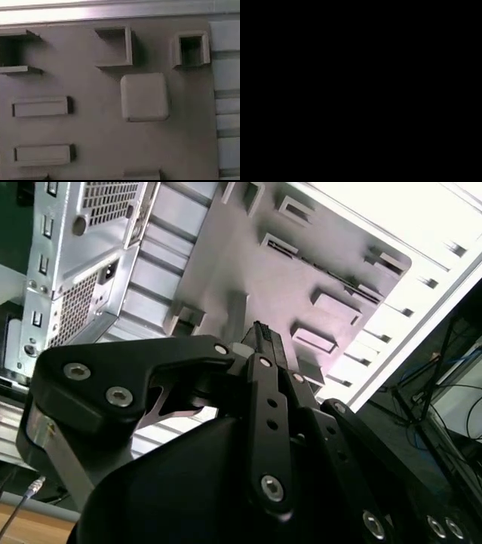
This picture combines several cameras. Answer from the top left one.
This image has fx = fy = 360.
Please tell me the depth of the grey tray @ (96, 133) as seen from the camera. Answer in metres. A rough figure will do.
0.35 metres, roughly.
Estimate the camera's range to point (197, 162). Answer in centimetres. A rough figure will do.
35 centimetres, roughly.
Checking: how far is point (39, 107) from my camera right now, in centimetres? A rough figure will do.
Somewhere near 35 centimetres.
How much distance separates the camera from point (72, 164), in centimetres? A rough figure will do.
I'd estimate 36 centimetres.
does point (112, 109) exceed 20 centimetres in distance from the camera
yep
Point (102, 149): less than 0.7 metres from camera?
yep
